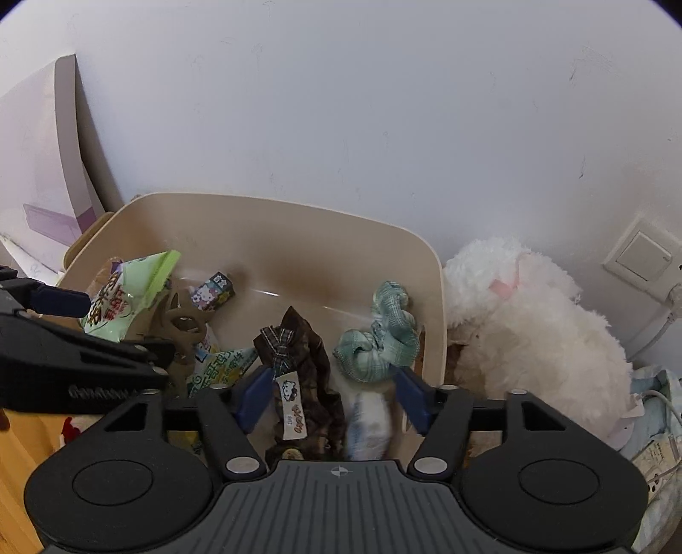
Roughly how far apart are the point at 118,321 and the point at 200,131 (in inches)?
8.81

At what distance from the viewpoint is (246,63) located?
22.5 centimetres

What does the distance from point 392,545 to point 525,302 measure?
0.206m

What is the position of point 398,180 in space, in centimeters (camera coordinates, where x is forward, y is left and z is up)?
(30.4, -5.9, 12.1)

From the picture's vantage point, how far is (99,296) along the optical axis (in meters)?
0.187

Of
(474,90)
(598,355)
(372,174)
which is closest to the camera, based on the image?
(598,355)

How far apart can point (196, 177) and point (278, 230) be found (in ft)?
0.555

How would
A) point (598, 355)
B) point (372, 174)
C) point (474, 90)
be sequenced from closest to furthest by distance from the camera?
1. point (598, 355)
2. point (474, 90)
3. point (372, 174)

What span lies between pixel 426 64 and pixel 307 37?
107 mm

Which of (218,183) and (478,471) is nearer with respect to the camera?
(478,471)

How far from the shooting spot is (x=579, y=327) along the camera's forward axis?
6.83 inches

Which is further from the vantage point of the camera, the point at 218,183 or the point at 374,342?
the point at 218,183

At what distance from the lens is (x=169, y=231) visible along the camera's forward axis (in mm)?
263

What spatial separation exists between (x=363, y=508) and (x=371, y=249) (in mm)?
218

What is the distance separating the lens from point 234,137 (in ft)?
0.948

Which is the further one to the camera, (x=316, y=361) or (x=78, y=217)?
(x=78, y=217)

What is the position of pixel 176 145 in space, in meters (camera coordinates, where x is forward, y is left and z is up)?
(0.302, 0.193, 0.179)

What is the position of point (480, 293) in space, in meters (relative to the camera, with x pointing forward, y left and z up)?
(0.222, -0.104, 0.004)

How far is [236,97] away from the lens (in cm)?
25.3

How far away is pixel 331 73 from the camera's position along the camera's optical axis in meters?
0.231

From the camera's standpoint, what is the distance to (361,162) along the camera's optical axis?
0.298 metres

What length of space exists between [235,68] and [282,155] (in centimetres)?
10.7

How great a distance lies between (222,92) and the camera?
24.9 centimetres
